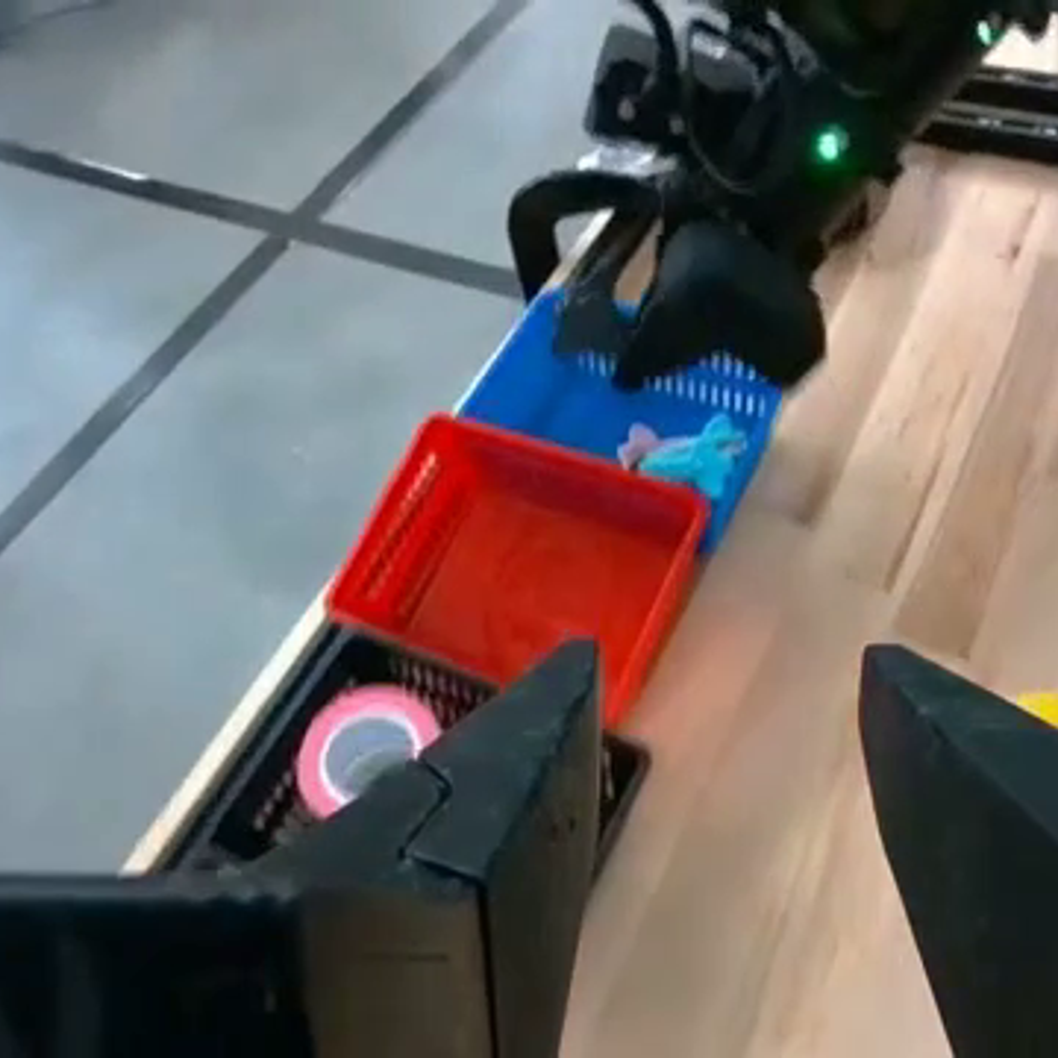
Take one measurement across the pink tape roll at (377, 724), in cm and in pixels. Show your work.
Real size ≈ 5.9 cm
Opposite edges: (298, 780), (419, 696)
Size in pixels = √((419 - 298)² + (780 - 696)²) = 147 px
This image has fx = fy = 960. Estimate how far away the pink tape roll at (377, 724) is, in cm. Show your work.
Depth = focal length · real size / size in pixels = 960 · 5.9 / 147 = 38.5 cm
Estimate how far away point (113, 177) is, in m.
2.383
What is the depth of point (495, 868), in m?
0.062
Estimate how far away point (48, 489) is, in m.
1.804
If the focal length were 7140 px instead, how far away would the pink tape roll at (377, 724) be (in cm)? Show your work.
Depth = focal length · real size / size in pixels = 7140 · 5.9 / 147 = 286.6 cm
